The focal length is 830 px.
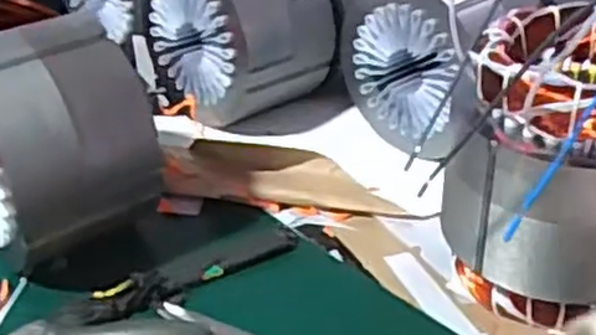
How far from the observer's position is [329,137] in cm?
75.0

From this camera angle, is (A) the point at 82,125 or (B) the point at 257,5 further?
(B) the point at 257,5

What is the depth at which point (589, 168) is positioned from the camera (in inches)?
18.95

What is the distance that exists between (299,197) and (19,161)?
0.751 ft

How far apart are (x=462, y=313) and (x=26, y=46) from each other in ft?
1.103

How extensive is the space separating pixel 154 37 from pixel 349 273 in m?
0.313

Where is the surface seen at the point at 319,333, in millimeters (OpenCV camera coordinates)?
(15, 110, 556)

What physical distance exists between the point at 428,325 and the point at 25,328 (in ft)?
0.887

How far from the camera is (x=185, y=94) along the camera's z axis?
77.2cm

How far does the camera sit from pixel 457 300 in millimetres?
570

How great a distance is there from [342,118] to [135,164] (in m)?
0.252

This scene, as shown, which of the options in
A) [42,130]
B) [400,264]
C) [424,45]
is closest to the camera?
[42,130]

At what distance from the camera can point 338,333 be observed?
556 mm

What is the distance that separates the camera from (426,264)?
598 mm

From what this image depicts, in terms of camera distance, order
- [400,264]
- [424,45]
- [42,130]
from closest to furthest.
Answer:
1. [42,130]
2. [400,264]
3. [424,45]

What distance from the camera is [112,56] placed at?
556 mm

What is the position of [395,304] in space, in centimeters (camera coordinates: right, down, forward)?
(6.7, 9.4, 57.2)

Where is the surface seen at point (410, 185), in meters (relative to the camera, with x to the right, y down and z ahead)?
(0.092, 0.015, 0.682)

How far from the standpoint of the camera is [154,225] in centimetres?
64.2

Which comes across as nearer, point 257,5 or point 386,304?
point 386,304

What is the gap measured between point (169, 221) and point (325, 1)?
9.62 inches

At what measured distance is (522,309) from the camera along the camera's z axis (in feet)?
1.801

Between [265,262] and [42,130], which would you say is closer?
[42,130]
